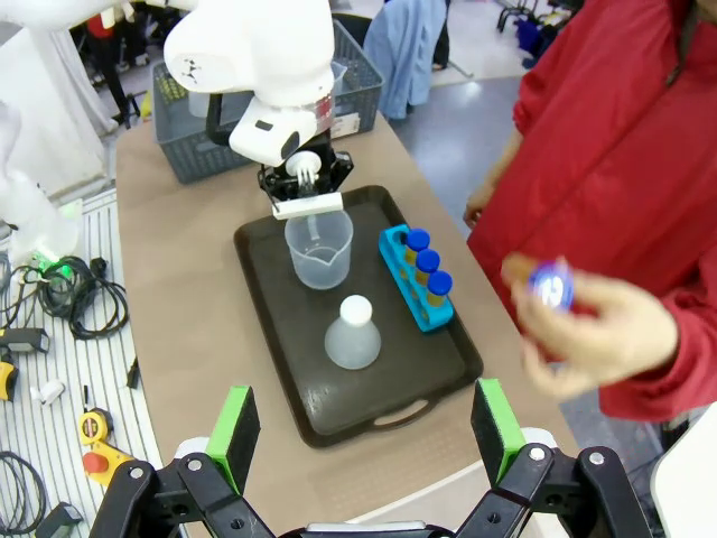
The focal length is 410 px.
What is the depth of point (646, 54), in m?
0.34
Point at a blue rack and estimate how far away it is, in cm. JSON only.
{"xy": [429, 316], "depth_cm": 57.9}
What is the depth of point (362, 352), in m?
0.56
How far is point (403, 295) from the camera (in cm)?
64.8
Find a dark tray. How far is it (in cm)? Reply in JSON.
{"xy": [340, 404], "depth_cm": 57.0}
